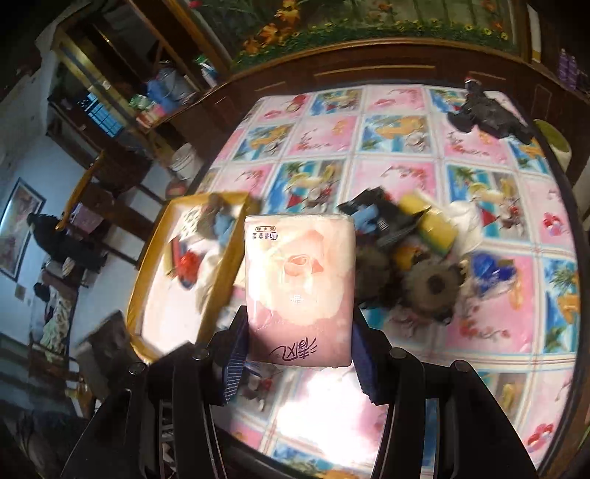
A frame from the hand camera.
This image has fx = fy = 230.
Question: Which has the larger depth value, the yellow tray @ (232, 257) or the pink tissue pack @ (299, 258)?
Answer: yellow tray

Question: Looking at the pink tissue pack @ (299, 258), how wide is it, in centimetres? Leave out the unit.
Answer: 5.2

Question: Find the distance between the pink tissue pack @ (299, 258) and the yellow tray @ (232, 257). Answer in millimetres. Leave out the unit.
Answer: 287

